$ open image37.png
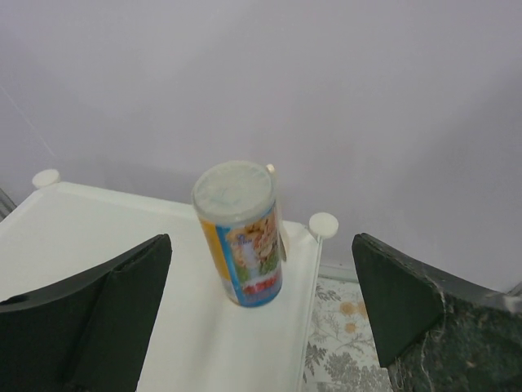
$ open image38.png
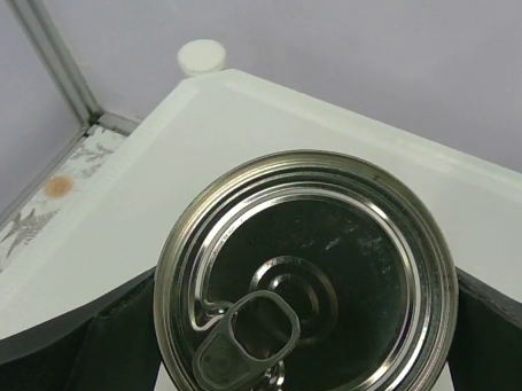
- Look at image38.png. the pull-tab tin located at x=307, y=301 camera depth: 116 millimetres
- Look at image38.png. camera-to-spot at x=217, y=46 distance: 353 millimetres
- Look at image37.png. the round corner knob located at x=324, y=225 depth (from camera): 386 millimetres
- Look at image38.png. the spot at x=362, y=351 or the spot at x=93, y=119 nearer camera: The spot at x=362, y=351
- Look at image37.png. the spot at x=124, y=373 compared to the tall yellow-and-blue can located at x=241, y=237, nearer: The spot at x=124, y=373
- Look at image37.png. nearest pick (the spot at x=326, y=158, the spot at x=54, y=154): The spot at x=326, y=158
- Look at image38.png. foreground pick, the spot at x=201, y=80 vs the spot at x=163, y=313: The spot at x=163, y=313
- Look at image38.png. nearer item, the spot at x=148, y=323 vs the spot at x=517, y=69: The spot at x=148, y=323
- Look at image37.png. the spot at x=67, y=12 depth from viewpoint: 421 millimetres
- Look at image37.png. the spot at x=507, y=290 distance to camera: 659 millimetres
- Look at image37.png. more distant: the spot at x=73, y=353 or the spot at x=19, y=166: The spot at x=19, y=166
